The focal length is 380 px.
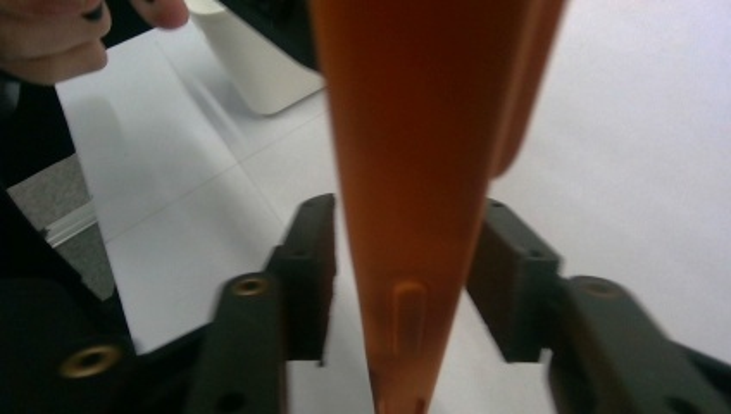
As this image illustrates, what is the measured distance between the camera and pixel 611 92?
26.5 cm

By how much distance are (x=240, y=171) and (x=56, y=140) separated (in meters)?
1.145

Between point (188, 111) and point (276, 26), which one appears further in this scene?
point (188, 111)

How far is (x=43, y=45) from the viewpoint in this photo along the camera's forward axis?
139 millimetres

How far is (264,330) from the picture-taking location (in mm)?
61

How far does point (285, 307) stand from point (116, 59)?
16.92 inches

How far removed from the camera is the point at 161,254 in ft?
0.810

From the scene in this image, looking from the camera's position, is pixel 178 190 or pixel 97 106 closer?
pixel 178 190

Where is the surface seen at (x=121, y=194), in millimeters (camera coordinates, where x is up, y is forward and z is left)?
(9, 281, 184)

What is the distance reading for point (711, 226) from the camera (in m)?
0.203

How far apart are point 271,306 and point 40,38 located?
14.8cm

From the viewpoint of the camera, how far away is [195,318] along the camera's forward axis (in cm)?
21.9

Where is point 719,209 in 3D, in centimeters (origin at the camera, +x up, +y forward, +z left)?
(-0.2, 20.7, -19.7)

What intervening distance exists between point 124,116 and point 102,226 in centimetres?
11.8

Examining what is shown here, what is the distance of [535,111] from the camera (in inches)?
10.46

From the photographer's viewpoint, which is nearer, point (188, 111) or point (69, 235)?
point (188, 111)

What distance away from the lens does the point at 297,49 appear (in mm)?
94
